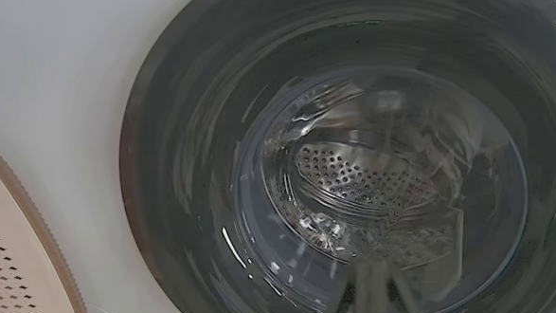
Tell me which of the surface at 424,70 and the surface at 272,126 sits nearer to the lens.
The surface at 424,70.
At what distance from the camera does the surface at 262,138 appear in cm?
51.0 centimetres.
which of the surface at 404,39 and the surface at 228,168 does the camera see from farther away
The surface at 228,168.
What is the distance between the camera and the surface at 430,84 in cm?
44.4 centimetres.
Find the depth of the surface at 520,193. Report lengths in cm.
43.9 centimetres.
